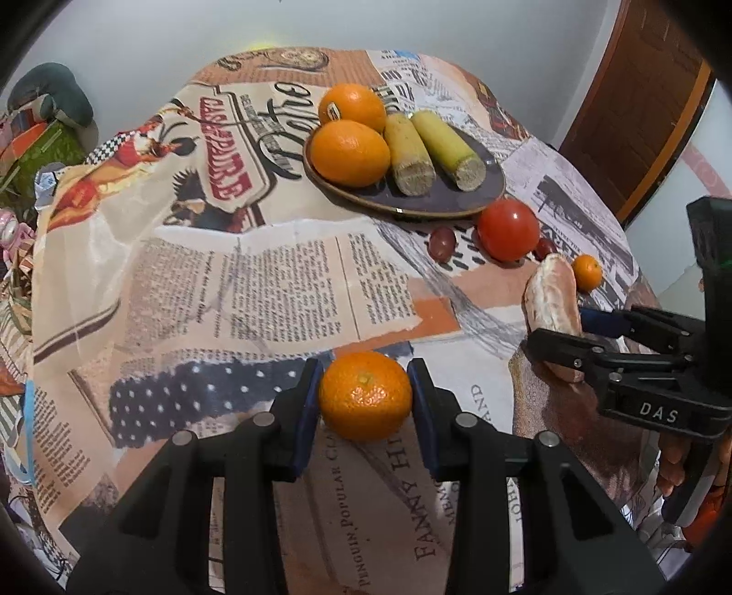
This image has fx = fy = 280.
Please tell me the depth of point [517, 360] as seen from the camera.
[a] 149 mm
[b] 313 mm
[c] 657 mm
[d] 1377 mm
a
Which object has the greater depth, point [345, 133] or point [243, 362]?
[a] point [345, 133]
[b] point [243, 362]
a
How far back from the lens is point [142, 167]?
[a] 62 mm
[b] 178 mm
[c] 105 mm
b
